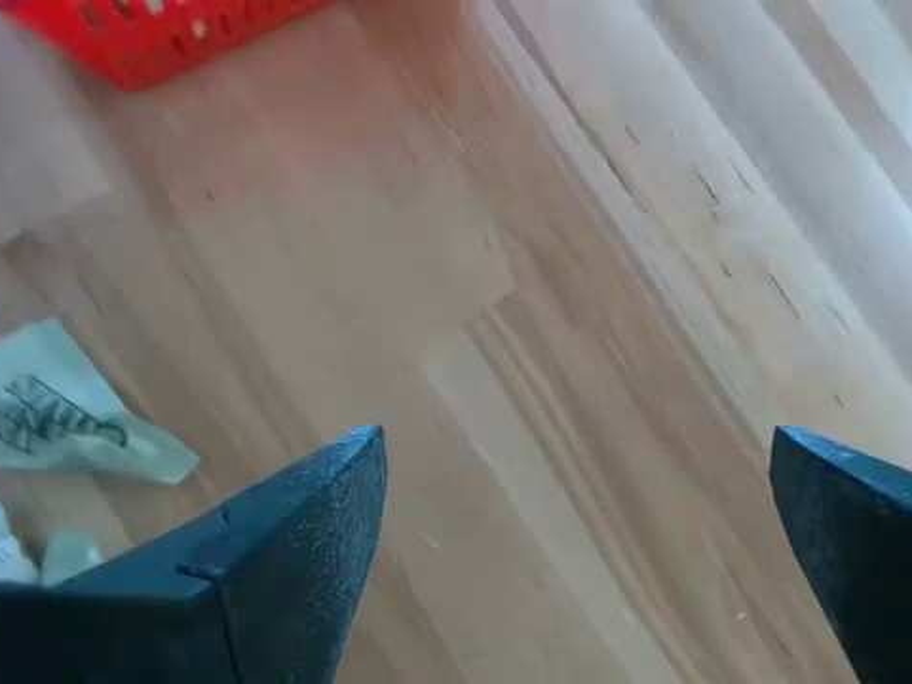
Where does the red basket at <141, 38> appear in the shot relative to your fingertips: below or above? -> above
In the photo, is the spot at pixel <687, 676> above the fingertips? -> no
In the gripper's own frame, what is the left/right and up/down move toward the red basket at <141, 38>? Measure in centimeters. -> left by 10.9 and up by 7.4
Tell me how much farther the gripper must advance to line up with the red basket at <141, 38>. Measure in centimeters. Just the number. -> 7.8
